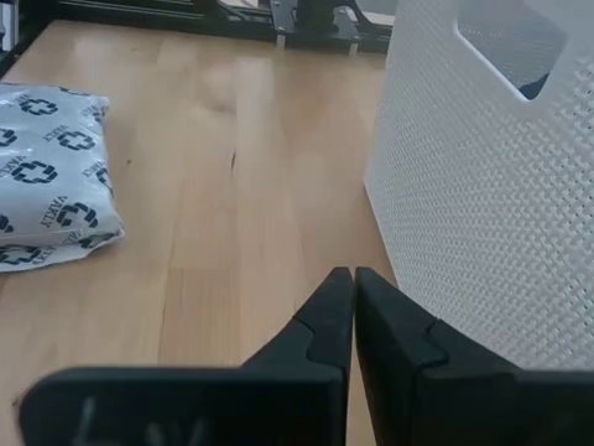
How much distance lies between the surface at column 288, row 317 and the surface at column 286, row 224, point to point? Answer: 84 mm
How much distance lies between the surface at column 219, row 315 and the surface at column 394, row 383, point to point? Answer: 198 mm
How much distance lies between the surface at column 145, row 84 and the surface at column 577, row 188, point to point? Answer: 427 mm
